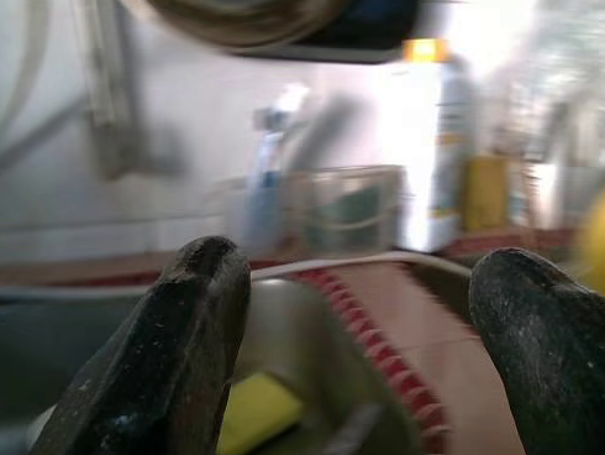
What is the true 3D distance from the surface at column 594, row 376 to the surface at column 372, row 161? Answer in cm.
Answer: ~56.7 cm
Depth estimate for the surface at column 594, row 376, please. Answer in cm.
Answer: ~6.2 cm
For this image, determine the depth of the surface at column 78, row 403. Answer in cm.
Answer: ~6.2 cm
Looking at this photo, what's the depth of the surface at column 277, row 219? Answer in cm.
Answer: ~54.3 cm
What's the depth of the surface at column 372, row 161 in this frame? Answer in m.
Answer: ~0.617 m
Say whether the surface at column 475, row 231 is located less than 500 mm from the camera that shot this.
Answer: No
